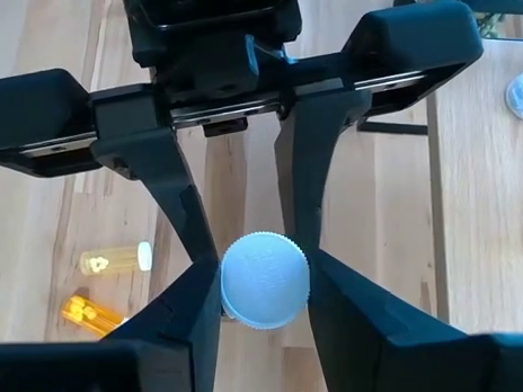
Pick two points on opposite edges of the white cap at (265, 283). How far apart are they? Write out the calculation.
Physical span: about 2.6 cm
Endpoints: (265, 232), (265, 328)
Apparent span = 328 - 232 = 96 px
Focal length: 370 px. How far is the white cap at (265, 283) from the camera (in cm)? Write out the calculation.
Depth = focal length * physical span / apparent span = 370 * 2.6 / 96 = 10.0 cm
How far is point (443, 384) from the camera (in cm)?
4.6
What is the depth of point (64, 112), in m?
0.138
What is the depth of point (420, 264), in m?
0.357
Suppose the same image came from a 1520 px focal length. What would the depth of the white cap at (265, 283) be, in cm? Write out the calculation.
Depth = focal length * physical span / apparent span = 1520 * 2.6 / 96 = 41.2 cm
